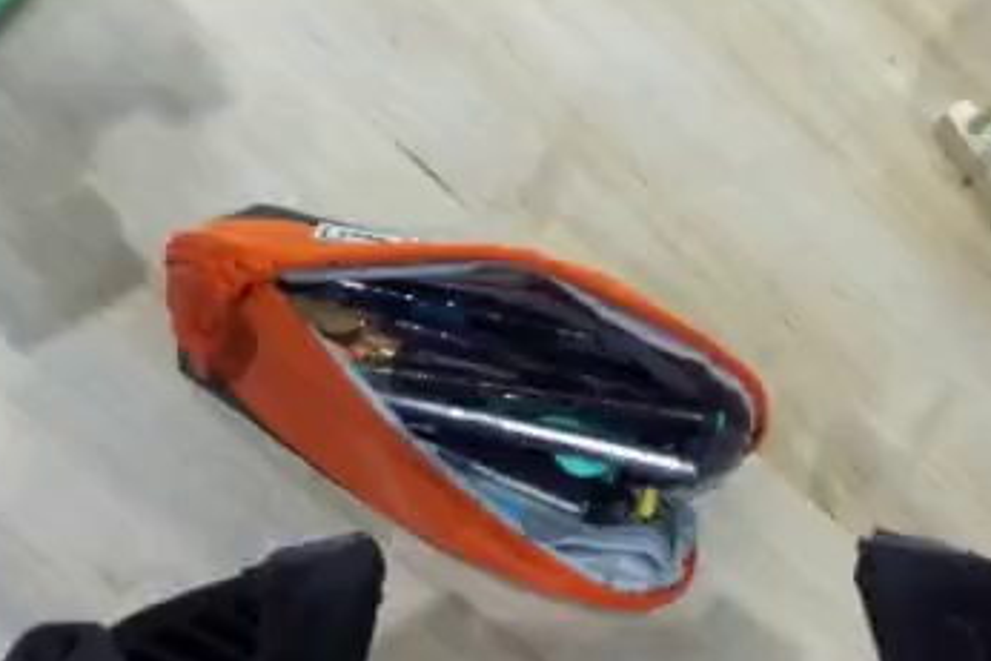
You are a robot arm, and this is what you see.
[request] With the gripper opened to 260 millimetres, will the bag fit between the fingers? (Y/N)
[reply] Y
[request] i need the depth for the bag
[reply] Its depth is about 346 millimetres.
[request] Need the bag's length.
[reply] Approximately 212 millimetres.
